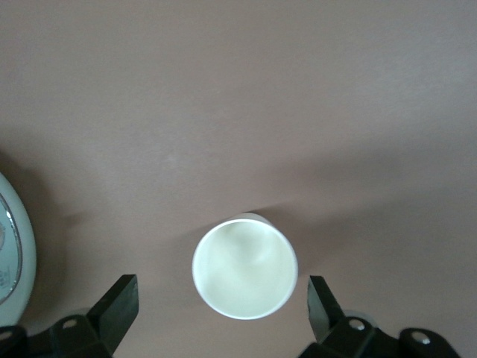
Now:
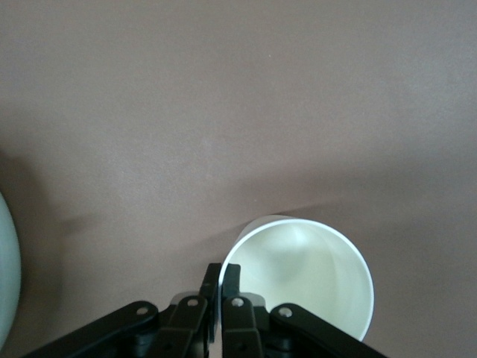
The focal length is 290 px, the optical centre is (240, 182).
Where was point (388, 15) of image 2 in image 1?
[309, 59]
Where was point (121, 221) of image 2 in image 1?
[110, 217]
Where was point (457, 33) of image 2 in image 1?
[360, 75]
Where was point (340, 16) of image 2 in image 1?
[272, 59]
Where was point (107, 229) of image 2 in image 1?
[99, 223]
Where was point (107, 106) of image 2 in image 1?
[96, 129]
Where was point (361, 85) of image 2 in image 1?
[288, 114]
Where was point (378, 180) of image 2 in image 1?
[300, 186]
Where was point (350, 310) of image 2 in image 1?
[270, 281]
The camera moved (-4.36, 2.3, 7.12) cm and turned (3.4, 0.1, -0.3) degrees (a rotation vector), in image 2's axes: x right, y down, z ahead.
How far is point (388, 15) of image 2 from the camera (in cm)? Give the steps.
Match in image 1: (309, 59)
Lens distortion: small
With the camera's turn undone = (309, 59) rotated by (-3.4, -0.1, 0.3) degrees = (307, 79)
Parallax in x = 307 - 388 = -81 px
Pixels from centre = 307 - 240 = 67 px
Depth = (focal length · move right - pixels from centre · move ahead) / parallax = (290 · (-4.36) - 67 · 7.12) / (-81) = (-1264.4 - 477.04) / (-81) = -1741.44 / (-81) = 21.5 cm
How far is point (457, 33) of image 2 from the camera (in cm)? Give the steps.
Match in image 1: (360, 75)
Lens distortion: small
With the camera's turn undone = (360, 75) rotated by (-3.4, -0.1, 0.3) degrees = (358, 95)
Parallax in x = 358 - 457 = -99 px
Pixels from centre = 358 - 240 = 118 px
Depth = (focal length · move right - pixels from centre · move ahead) / parallax = (290 · (-4.36) - 118 · 7.12) / (-99) = (-1264.4 - 840.16) / (-99) = -2104.56 / (-99) = 21.3 cm
